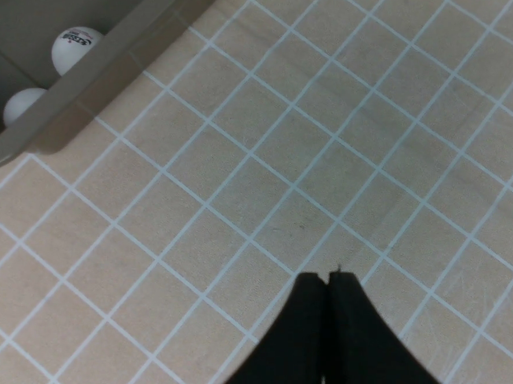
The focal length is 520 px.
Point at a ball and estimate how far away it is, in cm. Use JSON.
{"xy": [79, 38], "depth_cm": 33.0}
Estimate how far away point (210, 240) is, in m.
0.346
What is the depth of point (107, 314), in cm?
33.2
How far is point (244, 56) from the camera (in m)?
0.379
